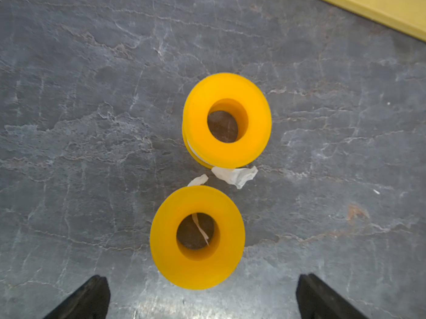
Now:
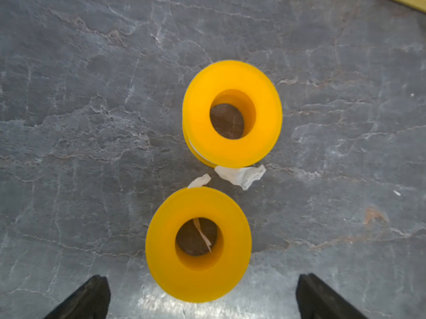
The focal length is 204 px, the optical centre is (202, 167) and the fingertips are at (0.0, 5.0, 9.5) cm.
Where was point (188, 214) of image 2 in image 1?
[188, 210]
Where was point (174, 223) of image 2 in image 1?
[176, 218]
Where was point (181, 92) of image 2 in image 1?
[181, 100]
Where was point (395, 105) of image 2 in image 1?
[373, 112]
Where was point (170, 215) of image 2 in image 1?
[172, 211]
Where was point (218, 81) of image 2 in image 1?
[215, 91]
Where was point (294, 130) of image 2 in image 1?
[283, 134]
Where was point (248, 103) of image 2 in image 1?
[242, 111]
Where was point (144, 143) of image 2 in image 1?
[147, 147]
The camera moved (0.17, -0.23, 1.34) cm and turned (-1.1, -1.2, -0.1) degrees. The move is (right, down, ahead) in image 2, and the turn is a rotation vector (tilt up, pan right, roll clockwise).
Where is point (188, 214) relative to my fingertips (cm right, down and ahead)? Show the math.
Match in image 1: (188, 210)
Lens distortion: small
Corrected for the turn = (188, 210) rotated by (1.1, 1.2, 0.1) degrees = (192, 206)
Shift in y = 206 - 214 = -8 px, too small to triangulate
Depth ≈ 11.2 cm
Right of the camera ≈ -0.8 cm
Down from the camera ≈ 2.4 cm
From the fingertips = (right, down, depth) - fingertips = (-0.8, 2.4, 11.2) - (0.0, 5.0, 9.5) = (-0.8, -2.6, 1.7) cm
Would closing now pinch that exact spot? no
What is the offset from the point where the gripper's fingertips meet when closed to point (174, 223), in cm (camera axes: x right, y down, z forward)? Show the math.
Match in image 1: (176, 218)
Lens distortion: small
Corrected for the turn = (176, 218) rotated by (1.1, 1.2, 0.1) degrees = (180, 214)
Shift in y = 214 - 223 = -9 px, too small to triangulate
Depth ≈ 11.1 cm
Right of the camera ≈ -1.5 cm
Down from the camera ≈ 2.8 cm
From the fingertips = (right, down, depth) - fingertips = (-1.5, 2.8, 11.1) - (0.0, 5.0, 9.5) = (-1.5, -2.2, 1.6) cm
Would closing now pinch that exact spot? no
